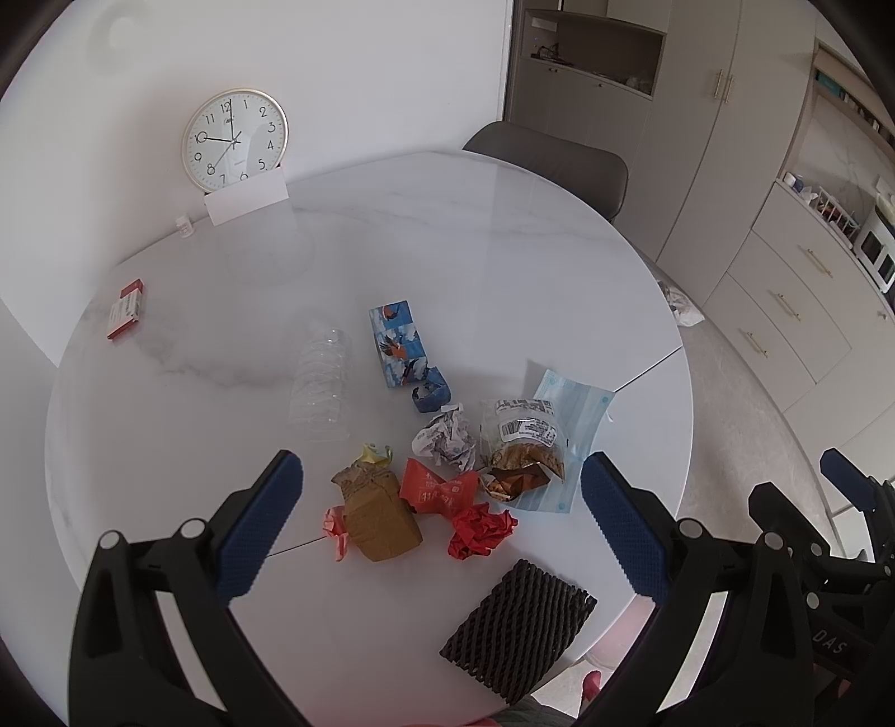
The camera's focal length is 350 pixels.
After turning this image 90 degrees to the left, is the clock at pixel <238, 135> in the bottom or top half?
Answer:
bottom
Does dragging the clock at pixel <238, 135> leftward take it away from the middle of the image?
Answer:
yes
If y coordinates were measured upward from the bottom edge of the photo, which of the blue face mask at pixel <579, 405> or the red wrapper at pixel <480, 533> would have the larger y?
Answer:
the blue face mask
